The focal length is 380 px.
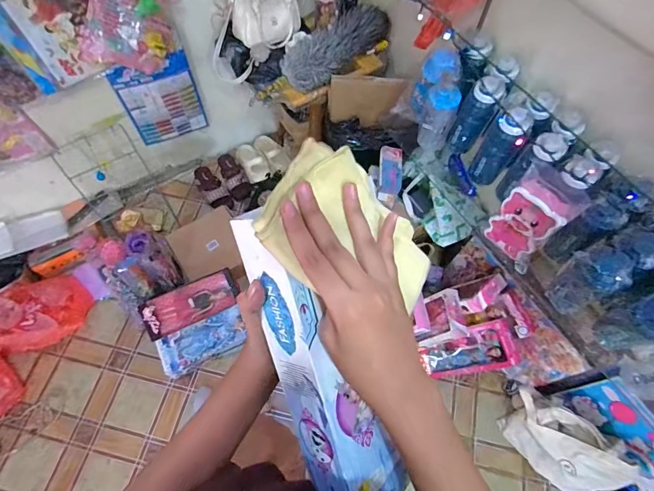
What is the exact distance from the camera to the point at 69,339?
1.381 metres

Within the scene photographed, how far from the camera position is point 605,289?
0.724 meters

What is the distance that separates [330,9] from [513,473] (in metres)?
1.553

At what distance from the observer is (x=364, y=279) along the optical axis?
26.8cm

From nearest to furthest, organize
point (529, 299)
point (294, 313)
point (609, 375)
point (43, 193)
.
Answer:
1. point (294, 313)
2. point (609, 375)
3. point (529, 299)
4. point (43, 193)

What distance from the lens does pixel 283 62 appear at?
121.1cm

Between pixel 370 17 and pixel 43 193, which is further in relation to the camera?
pixel 43 193

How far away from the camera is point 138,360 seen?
1.350m

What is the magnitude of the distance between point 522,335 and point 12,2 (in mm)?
1565

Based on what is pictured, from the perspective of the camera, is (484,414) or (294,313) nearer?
(294,313)

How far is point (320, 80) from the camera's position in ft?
3.980

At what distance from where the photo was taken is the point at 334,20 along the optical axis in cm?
122.1

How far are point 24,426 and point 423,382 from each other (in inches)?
60.97

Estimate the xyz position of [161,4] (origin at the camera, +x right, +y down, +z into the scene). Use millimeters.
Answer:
(-456, -665, 1061)

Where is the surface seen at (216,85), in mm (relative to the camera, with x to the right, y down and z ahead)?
(-415, -602, 1450)

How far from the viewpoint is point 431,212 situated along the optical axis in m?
1.274

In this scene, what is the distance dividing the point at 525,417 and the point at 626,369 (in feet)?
1.358

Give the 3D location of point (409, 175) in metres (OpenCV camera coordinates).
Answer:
(0.274, -0.233, 1.279)

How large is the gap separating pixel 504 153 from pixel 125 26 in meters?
1.038

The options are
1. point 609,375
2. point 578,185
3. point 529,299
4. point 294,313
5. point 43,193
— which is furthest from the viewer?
point 43,193

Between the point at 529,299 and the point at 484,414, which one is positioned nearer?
the point at 529,299

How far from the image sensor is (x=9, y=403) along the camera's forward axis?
4.170 feet

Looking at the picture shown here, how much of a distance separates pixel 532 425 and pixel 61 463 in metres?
1.470
